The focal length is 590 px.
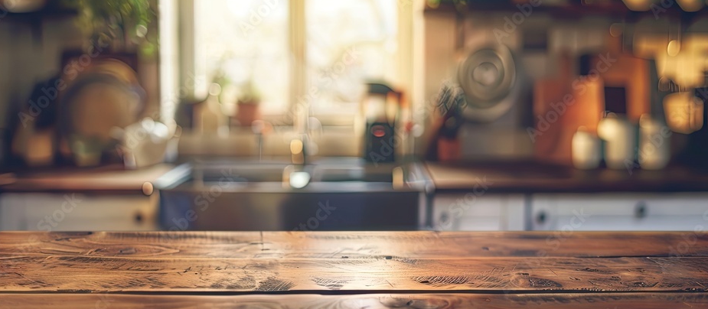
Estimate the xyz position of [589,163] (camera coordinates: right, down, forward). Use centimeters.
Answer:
(92, 3, 230)

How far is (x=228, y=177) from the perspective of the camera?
2452 millimetres

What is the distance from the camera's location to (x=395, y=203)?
1.95 m

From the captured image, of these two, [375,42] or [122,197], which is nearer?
[122,197]

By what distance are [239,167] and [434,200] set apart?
0.92 meters

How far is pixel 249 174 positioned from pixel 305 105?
0.47 metres

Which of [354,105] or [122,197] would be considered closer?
[122,197]

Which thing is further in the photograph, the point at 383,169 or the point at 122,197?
the point at 383,169

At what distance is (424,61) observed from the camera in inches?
103

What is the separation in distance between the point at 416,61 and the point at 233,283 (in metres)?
1.99

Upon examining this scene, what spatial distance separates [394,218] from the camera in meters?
1.96

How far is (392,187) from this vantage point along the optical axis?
6.68 ft

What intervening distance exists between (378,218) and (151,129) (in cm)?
102

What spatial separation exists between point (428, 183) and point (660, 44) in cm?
141

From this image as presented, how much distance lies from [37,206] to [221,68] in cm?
105

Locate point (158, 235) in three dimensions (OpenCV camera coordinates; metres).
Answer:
(-0.40, 0.16, 1.20)

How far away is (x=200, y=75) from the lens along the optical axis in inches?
108

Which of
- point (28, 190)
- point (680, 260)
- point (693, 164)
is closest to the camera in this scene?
point (680, 260)

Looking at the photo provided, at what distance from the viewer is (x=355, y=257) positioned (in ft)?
3.36

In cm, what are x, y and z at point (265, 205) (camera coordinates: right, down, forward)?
(-29, 17, 196)

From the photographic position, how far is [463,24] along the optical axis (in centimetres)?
260

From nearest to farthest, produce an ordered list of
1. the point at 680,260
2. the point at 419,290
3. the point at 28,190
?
the point at 419,290 → the point at 680,260 → the point at 28,190

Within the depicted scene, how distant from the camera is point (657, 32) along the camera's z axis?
263 centimetres
